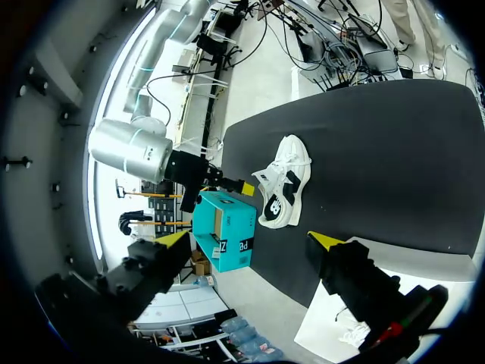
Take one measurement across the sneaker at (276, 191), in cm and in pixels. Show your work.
Real size ≈ 28.2 cm
Endpoints: (268, 227), (291, 135)
Size in pixels = √((291 - 268)² + (227 - 135)²) = 95 px
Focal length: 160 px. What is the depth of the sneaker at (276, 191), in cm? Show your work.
Depth = focal length × real size / size in pixels = 160 × 28.2 / 95 = 47.5 cm
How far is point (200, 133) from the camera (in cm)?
340.7
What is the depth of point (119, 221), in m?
1.903
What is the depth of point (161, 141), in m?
0.267
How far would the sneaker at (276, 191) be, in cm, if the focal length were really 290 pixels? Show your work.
Depth = focal length × real size / size in pixels = 290 × 28.2 / 95 = 86.1 cm
